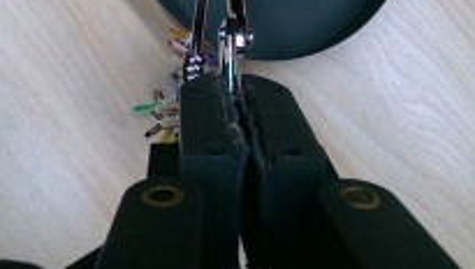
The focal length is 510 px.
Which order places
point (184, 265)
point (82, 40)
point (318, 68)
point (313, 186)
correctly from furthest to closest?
point (318, 68) > point (82, 40) > point (313, 186) > point (184, 265)

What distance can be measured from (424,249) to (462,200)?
30.1 centimetres

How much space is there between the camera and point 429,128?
33.1cm

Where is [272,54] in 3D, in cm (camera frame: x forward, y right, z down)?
(30.8, 2.0, -4.9)

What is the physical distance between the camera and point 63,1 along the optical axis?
28.6cm

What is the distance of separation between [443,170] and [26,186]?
0.26 meters

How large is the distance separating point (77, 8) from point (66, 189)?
0.11 m

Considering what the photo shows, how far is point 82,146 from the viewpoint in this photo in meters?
0.30

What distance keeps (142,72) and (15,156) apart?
9.2 cm

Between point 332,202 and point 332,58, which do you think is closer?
point 332,202

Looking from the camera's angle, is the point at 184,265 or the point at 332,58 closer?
the point at 184,265

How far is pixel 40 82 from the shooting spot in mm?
291

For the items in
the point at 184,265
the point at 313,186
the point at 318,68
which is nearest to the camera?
the point at 184,265

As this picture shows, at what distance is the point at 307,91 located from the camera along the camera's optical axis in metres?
0.32

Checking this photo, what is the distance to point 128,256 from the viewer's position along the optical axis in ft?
0.20

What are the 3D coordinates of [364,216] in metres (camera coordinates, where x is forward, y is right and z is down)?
(0.073, 0.018, 0.011)

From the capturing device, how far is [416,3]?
31.8cm

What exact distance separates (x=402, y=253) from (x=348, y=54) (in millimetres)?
263

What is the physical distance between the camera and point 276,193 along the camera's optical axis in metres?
0.08

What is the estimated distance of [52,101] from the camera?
0.29 metres

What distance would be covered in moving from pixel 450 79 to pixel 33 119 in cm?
26.0

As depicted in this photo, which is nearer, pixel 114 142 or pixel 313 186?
pixel 313 186

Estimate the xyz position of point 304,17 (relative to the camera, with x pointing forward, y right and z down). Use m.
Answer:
(0.308, 0.040, -0.072)
